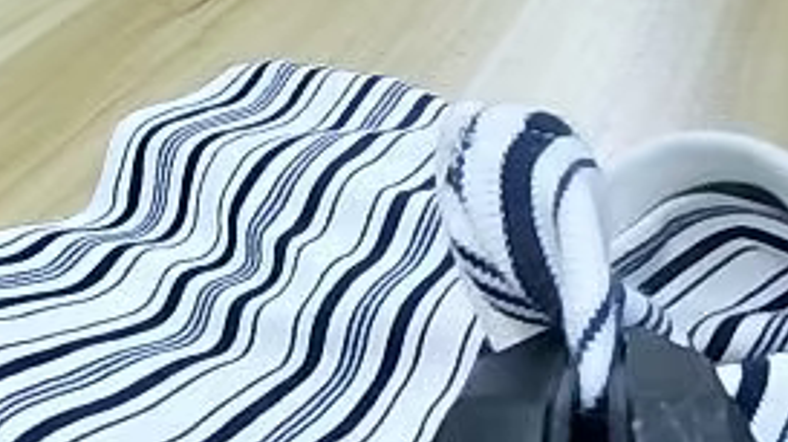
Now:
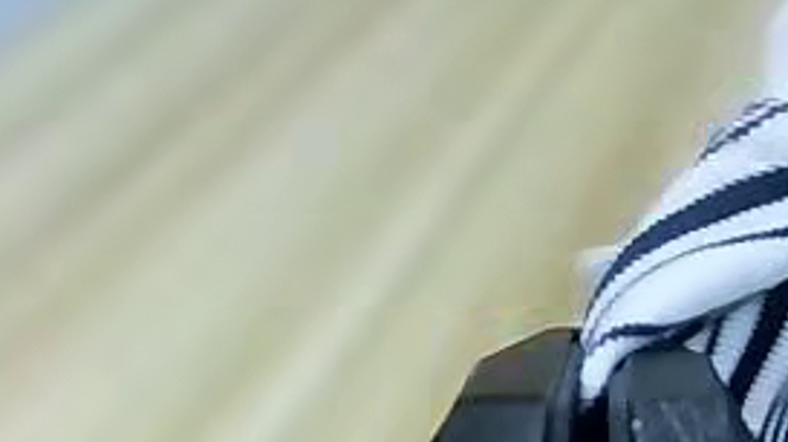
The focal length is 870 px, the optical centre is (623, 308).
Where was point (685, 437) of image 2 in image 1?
on the gripper
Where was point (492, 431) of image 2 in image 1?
on the gripper
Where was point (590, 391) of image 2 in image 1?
on the gripper
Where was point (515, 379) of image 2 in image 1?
on the gripper
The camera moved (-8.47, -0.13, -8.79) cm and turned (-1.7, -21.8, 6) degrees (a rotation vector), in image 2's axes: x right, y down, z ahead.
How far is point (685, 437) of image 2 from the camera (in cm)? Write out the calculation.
In image 1: it moves with the camera, so can't triangulate
Depth by eye ≈ 7.0 cm
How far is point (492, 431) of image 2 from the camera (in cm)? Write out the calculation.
In image 1: it moves with the camera, so can't triangulate
Depth by eye ≈ 7.1 cm
